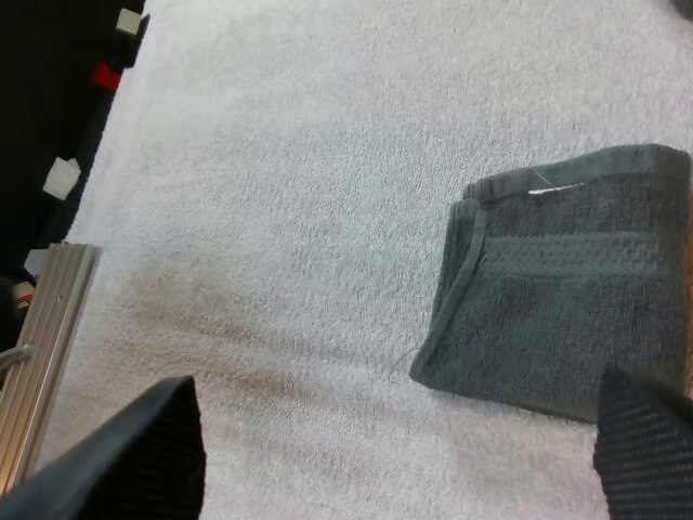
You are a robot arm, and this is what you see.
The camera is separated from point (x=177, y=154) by 66cm.
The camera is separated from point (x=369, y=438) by 43cm.
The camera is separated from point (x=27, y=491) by 7cm.
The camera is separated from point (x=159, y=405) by 9cm.
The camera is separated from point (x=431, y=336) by 40cm.
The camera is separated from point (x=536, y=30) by 46cm.
